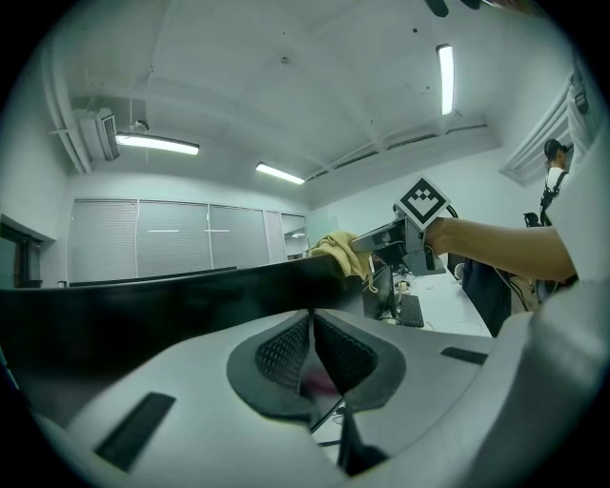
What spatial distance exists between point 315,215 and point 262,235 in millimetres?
1758

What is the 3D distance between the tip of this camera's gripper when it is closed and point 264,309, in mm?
85

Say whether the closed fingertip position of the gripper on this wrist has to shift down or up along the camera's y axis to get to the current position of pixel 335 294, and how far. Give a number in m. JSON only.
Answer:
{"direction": "down", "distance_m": 0.048}

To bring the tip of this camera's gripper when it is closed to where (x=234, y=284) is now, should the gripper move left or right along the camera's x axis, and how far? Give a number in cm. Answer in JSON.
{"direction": "left", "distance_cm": 8.6}

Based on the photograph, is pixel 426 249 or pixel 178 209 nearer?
pixel 426 249

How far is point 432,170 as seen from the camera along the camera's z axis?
7.719 ft

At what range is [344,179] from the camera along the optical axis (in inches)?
146.64

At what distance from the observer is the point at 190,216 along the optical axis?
2020 mm

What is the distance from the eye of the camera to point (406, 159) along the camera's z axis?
8.853ft

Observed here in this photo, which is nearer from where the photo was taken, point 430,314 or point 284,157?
point 430,314

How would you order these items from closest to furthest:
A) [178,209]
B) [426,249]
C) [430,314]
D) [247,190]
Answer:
[426,249]
[430,314]
[178,209]
[247,190]

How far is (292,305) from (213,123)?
3.19 meters

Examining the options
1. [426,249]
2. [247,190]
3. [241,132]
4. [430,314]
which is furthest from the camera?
[247,190]

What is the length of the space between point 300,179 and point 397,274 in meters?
2.56

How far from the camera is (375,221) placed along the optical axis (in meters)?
3.23

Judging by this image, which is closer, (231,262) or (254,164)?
(231,262)

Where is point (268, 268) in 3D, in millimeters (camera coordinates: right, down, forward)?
(-48, 34, 175)

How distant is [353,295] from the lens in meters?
0.31

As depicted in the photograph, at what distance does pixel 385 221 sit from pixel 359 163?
5.611ft

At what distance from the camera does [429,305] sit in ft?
2.42

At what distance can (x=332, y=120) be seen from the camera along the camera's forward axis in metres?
2.29

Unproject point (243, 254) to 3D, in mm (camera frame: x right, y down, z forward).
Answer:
(-1236, 256, 2671)

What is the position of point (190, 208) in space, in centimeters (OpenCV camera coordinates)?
(-199.1, -55.9, 203.5)

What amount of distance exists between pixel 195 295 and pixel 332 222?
12.799 ft

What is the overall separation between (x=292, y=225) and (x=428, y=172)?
11.567ft

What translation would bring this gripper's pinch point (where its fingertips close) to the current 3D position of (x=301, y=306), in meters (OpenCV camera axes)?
(-0.016, 0.044, 0.093)

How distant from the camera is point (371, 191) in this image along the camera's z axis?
3.28m
